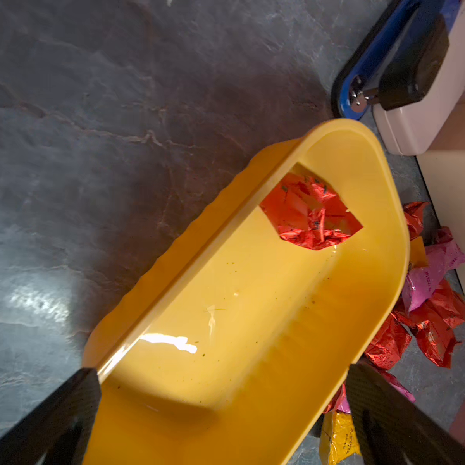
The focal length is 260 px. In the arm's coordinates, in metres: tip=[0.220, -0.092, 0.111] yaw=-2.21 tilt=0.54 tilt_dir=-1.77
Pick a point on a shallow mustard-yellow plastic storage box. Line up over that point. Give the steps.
Shallow mustard-yellow plastic storage box: at (222, 351)
Spot straight below the gripper: (153, 275)
Offset right in the image ≈ 0.052 m
Offset up in the image ≈ -0.075 m
Image right, in the arm's axes = (cos(yaw), sin(yaw)) = (cos(-2.21), sin(-2.21)) = (-0.597, -0.803)
Image up, in the arm's axes = (-sin(yaw), cos(yaw)) = (0.803, -0.597)
Move = offset right × image right + offset up × image up = 0.052 × (-0.597, -0.803) + (-0.075) × (0.803, -0.597) = (-0.091, 0.003) m
Goal = tip + move = (0.220, -0.092) + (-0.091, 0.003) = (0.129, -0.089) m
Distance to move = √((-0.091)² + 0.003²) = 0.091 m
Lined up before the move (within 0.02 m)? 0.091 ≥ 0.02, so no
